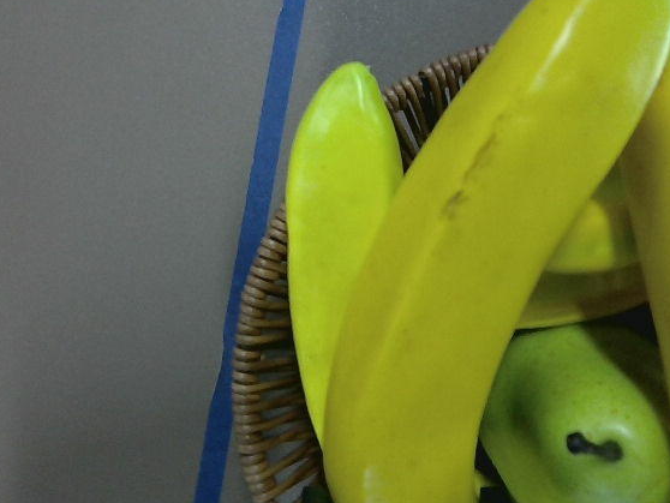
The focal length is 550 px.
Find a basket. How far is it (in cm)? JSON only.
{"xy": [280, 455], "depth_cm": 19.2}
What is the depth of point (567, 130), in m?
0.11
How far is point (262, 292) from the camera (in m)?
0.19
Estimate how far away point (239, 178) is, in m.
0.23
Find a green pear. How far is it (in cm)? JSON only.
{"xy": [576, 429], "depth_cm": 13.6}
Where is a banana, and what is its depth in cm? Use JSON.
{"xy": [546, 113], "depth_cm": 11.3}
